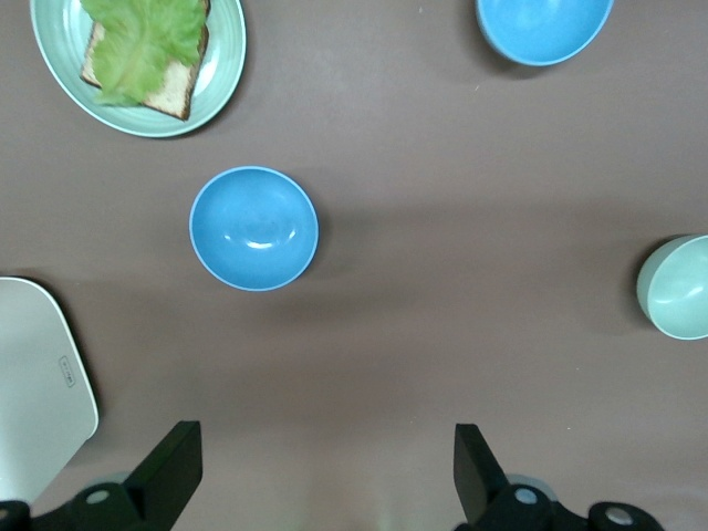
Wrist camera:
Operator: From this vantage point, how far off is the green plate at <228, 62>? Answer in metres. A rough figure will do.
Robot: 0.44 m
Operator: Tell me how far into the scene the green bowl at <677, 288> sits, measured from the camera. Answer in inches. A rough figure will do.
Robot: 22 in
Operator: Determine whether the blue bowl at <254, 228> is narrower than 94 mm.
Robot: no
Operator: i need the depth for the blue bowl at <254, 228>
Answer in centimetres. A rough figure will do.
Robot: 48 cm
